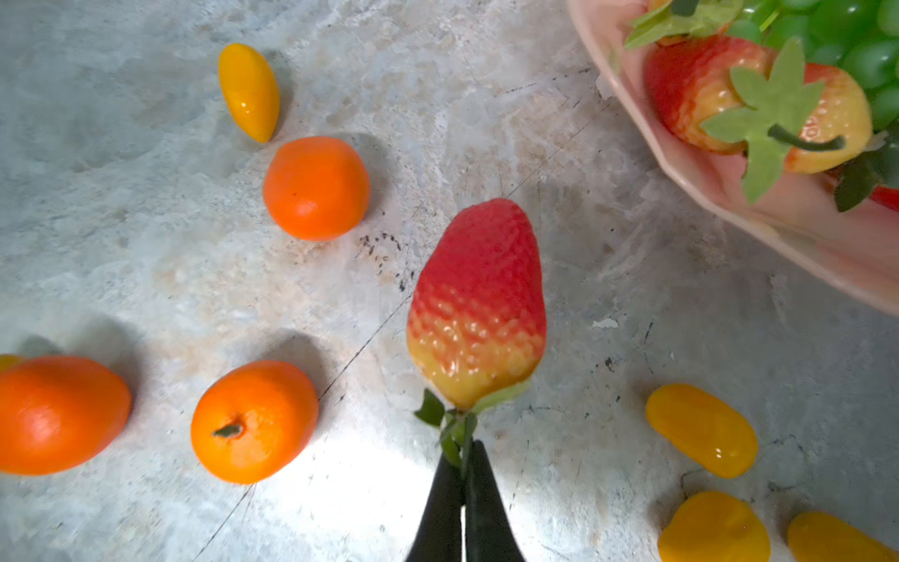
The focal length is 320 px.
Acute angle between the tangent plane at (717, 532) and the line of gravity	79 deg
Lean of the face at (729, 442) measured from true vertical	88 deg
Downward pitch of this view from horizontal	83 deg
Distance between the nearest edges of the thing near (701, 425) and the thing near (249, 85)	19.9cm
